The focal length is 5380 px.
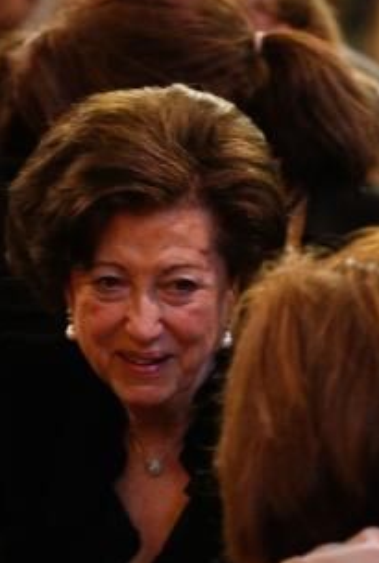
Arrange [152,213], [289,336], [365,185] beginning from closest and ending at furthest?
[289,336] < [152,213] < [365,185]

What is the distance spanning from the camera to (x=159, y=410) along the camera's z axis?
21.6 feet

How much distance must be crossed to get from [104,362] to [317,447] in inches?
52.1

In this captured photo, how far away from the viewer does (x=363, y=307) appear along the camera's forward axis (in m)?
5.34

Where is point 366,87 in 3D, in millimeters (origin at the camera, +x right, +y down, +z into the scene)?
(265, -290, 8038)

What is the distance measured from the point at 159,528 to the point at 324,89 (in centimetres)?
128

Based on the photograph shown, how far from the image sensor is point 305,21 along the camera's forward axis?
921 cm

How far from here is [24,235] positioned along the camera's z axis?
21.8 ft

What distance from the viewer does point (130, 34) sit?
734cm

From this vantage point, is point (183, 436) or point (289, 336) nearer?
point (289, 336)

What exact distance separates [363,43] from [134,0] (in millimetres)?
15556

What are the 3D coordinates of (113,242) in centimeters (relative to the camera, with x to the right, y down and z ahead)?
(-9, -5, 645)

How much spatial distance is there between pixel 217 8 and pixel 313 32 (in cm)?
178

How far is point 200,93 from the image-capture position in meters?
6.80

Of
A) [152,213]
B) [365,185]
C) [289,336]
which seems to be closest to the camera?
[289,336]

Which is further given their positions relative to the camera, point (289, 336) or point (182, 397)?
point (182, 397)

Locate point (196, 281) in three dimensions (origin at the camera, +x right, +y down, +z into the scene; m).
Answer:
(0.01, 0.00, 6.50)

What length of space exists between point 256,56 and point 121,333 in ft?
3.87

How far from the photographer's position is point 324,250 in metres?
6.48

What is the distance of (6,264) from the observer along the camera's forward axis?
24.7ft

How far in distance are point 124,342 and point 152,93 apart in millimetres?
374

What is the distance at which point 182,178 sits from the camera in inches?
254

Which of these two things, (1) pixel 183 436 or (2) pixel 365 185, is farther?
(2) pixel 365 185
